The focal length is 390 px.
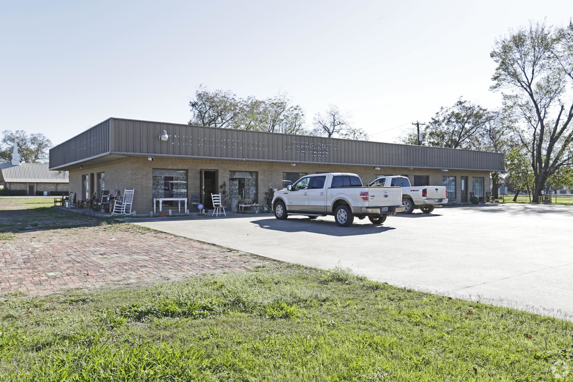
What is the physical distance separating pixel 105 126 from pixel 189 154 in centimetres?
414

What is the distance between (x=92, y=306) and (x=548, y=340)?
486 cm

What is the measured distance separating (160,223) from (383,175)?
63.0ft

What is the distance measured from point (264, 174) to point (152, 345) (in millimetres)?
20871

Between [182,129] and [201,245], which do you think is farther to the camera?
[182,129]

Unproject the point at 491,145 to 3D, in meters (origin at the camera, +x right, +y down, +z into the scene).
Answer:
(28.60, -6.32, 54.59)

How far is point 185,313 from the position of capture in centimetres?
446

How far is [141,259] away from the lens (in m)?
7.96

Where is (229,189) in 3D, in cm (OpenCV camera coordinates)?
(-334, -8, 2306)

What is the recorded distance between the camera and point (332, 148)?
86.4 feet

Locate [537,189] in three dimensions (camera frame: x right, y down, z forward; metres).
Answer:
(27.18, -0.18, 42.41)

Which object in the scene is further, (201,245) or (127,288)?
(201,245)

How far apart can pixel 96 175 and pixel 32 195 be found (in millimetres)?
48613

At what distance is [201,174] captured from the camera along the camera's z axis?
73.7 ft

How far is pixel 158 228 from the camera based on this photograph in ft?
45.1

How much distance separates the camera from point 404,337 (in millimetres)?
3691

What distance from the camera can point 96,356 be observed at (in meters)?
3.21

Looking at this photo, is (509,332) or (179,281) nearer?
(509,332)

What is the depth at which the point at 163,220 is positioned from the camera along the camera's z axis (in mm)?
17156

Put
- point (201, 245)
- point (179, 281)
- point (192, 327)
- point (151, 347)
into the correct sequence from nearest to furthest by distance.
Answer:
point (151, 347), point (192, 327), point (179, 281), point (201, 245)

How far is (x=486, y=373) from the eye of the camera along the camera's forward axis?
3.02m

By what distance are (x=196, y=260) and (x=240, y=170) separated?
1569 centimetres

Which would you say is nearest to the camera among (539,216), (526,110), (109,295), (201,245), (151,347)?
(151,347)
